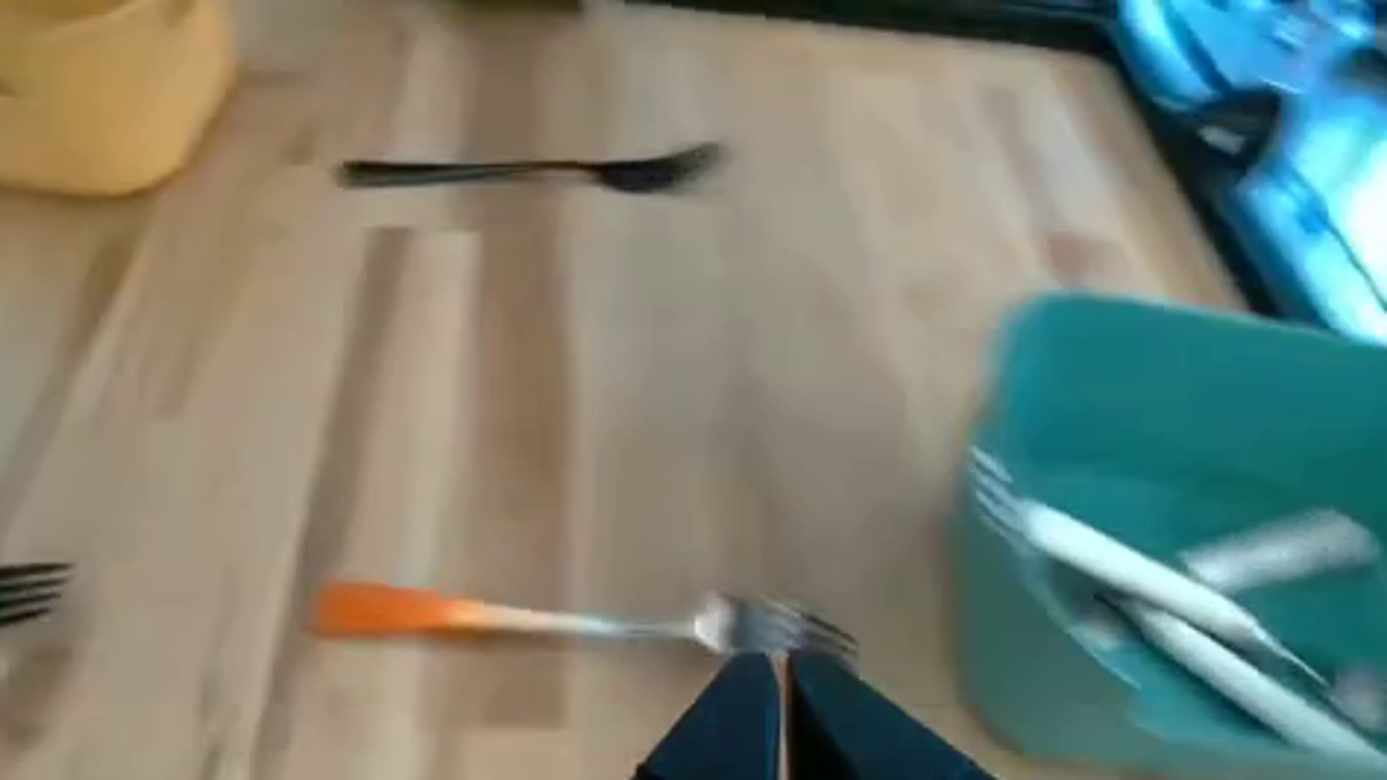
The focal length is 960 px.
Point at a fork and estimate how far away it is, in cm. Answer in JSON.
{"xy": [740, 626], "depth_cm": 31.6}
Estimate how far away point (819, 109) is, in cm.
50.8
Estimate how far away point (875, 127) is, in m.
0.506
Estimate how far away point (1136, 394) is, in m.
0.338
